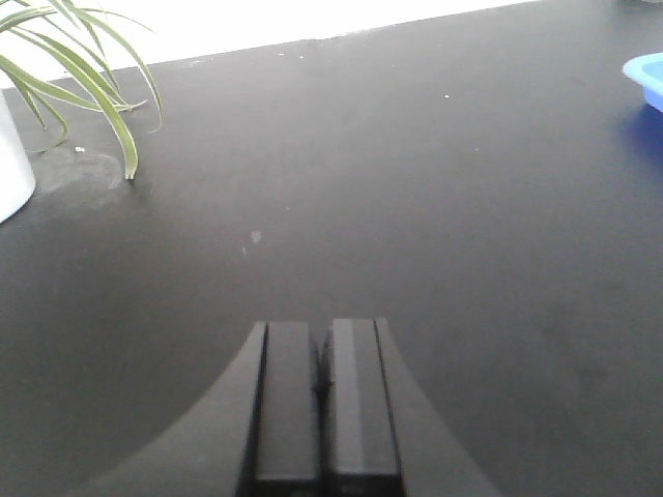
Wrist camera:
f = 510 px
lens-to-pixel [194, 89] distance ... 67.4 centimetres
excess range of pixel [103, 149] relative to pixel [358, 176] ... 12.7 centimetres
distance pixel [81, 270] to pixel [610, 230] ... 36.8 centimetres
point-to-point distance pixel [358, 176]–pixel [259, 333] ... 33.3 centimetres
